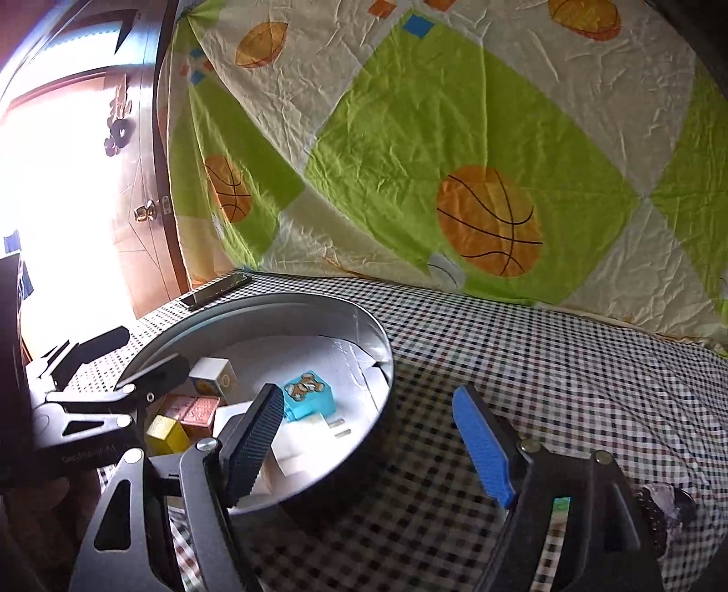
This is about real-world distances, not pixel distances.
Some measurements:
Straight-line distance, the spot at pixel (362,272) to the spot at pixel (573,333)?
36.8 centimetres
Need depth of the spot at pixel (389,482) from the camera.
17.9 centimetres
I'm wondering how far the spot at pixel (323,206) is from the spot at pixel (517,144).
33.0 centimetres
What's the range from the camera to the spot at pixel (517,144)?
27.2 centimetres
